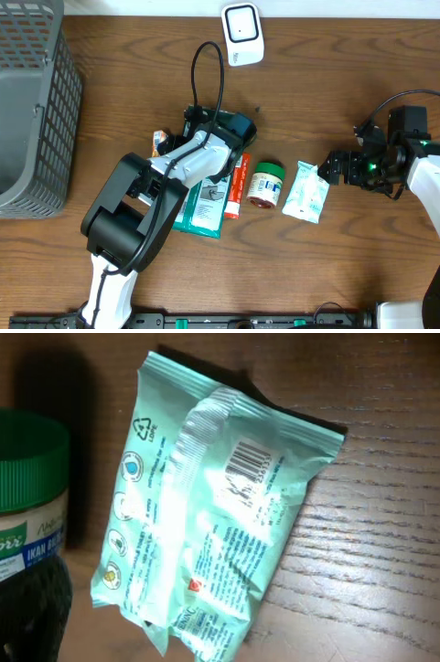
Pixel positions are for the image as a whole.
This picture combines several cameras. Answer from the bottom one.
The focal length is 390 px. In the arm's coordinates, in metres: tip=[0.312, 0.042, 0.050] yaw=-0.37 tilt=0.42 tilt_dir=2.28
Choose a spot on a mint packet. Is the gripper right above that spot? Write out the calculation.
Mint packet: at (214, 545)
Spot straight below the gripper: (317, 501)
Offset right in the image ≈ -0.035 m
Offset up in the image ≈ -0.017 m
Image right, in the arm's axes = (cos(yaw), sin(yaw)) = (cos(-0.37), sin(-0.37)) = (0.932, -0.362)
Image up, in the arm's axes = (-sin(yaw), cos(yaw)) = (0.362, 0.932)
Move = offset right * image right + offset up * image up = -0.035 * (0.932, -0.362) + (-0.017) * (0.362, 0.932) = (-0.039, -0.003) m
Goal = tip + move = (0.312, 0.042) + (-0.039, -0.003) = (0.273, 0.039) m
Distance to move = sqrt((-0.039)^2 + (-0.003)^2) = 0.039 m
Lined up (within 0.02 m)? 0.039 >= 0.02, so no
